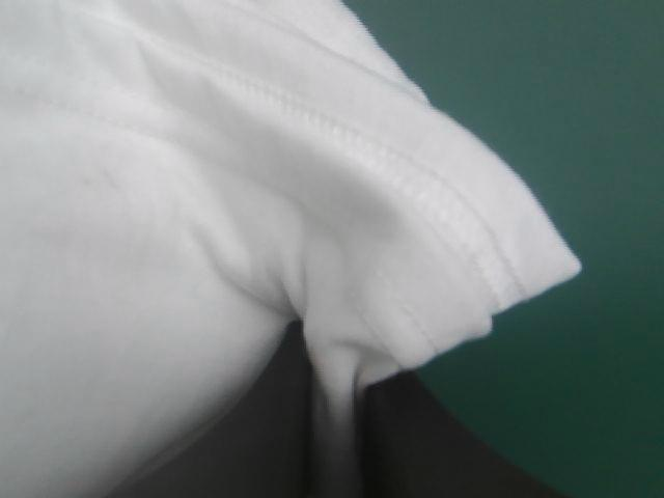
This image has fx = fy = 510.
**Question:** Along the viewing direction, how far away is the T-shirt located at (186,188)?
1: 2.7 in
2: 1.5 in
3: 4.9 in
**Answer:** 3: 4.9 in

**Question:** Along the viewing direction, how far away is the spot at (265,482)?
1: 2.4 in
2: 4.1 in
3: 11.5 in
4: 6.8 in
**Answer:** 1: 2.4 in

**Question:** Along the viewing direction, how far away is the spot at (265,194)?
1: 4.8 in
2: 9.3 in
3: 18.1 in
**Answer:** 1: 4.8 in

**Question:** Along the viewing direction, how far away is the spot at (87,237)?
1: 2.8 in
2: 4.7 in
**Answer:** 2: 4.7 in

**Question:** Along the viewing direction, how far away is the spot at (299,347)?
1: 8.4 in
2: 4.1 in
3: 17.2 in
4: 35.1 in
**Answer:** 2: 4.1 in

